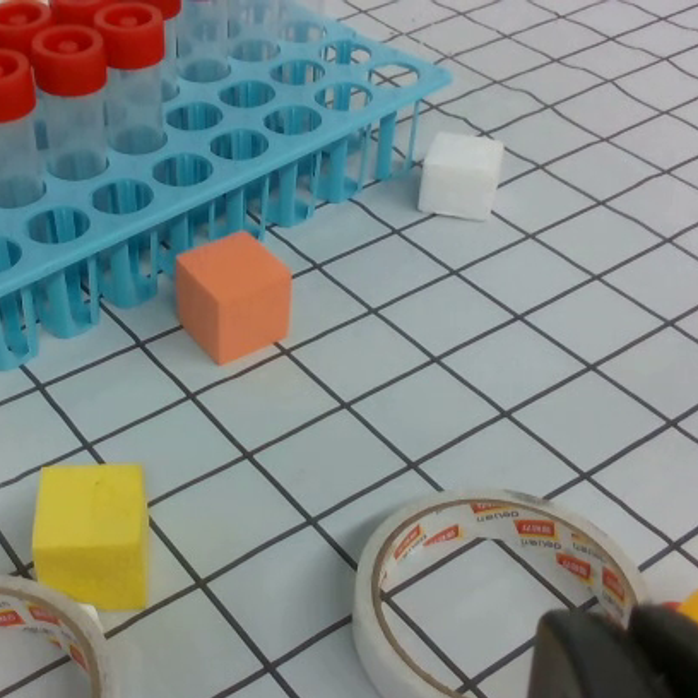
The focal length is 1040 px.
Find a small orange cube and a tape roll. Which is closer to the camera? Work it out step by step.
Small orange cube: at (231, 281), depth ~ 41.1 cm
Tape roll: at (443, 520), depth ~ 35.3 cm
Depths: 35.3 < 41.1
Closer to the camera: tape roll
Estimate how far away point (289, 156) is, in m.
0.457
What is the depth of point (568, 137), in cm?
55.3
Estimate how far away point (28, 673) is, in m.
0.325
